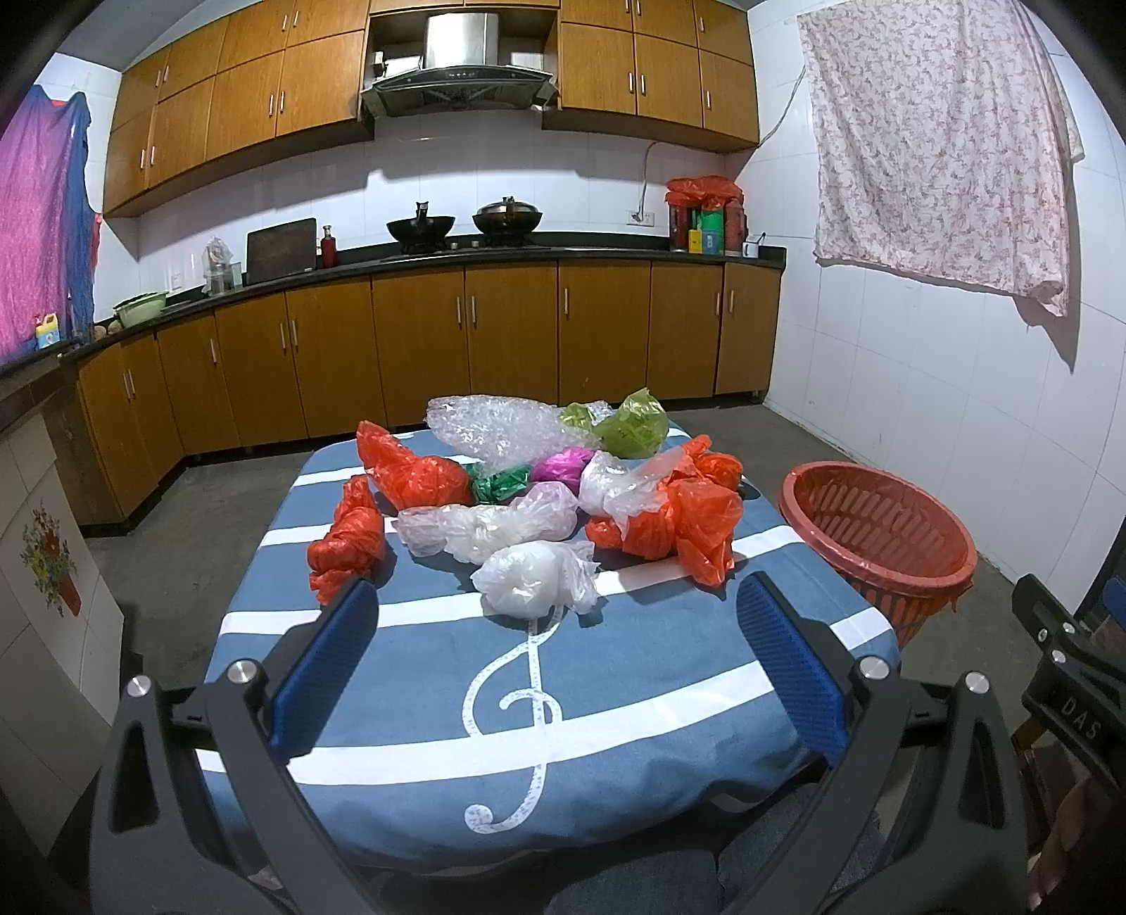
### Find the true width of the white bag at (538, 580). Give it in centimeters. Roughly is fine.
6 centimeters

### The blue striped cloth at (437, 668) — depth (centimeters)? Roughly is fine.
27 centimeters

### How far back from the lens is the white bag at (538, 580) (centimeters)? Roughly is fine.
30 centimeters

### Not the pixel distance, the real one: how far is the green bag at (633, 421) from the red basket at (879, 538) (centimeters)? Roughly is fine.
44 centimeters

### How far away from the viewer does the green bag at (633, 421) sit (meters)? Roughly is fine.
0.46 meters

